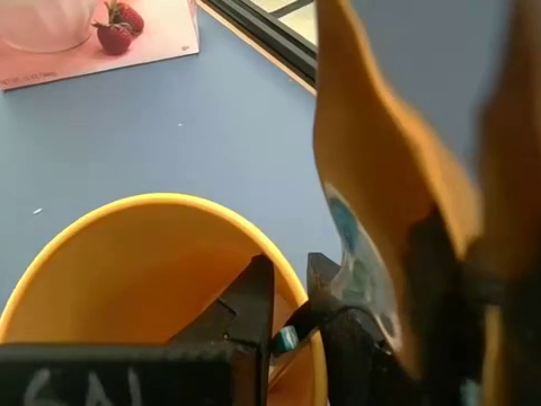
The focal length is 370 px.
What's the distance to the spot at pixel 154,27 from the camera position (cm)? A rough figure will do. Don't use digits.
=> Thirty centimetres
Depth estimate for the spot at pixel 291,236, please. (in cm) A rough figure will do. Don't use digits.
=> Twenty-two centimetres
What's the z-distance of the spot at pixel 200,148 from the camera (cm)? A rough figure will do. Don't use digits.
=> Twenty-seven centimetres
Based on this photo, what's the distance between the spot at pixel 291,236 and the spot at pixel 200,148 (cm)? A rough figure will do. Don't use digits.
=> Ten centimetres
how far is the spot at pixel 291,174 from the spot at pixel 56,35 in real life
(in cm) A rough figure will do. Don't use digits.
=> Twenty-three centimetres
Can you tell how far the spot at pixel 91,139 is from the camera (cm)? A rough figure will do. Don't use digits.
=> Twenty-eight centimetres
